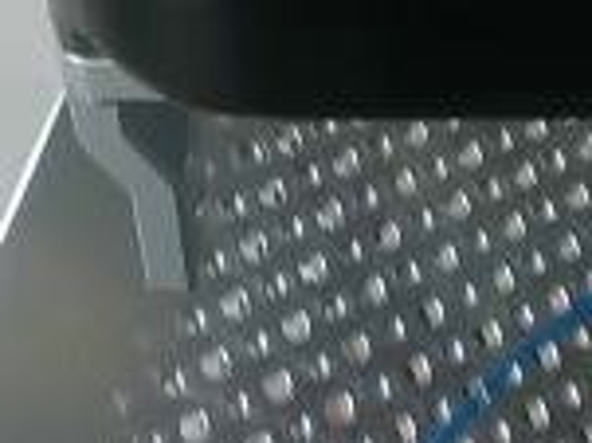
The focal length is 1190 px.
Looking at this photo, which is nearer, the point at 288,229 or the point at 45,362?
the point at 45,362

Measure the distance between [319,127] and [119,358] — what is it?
0.341 ft

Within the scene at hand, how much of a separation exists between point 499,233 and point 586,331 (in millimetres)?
43

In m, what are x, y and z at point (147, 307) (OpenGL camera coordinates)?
(-0.045, -0.026, -0.359)

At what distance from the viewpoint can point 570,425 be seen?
14.81 inches

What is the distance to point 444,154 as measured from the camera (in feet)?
1.327

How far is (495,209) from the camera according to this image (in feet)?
1.313

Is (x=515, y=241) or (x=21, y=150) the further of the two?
(x=515, y=241)

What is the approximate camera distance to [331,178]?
1.282ft

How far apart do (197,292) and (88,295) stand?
33mm

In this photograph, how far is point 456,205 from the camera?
0.398 m

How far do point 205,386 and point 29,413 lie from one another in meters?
0.051

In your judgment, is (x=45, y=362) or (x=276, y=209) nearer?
(x=45, y=362)

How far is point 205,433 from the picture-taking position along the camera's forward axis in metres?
0.349

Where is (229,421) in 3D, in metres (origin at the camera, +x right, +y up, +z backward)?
(-0.020, -0.059, -0.352)

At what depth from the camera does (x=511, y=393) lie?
1.232ft

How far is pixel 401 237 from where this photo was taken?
0.388m
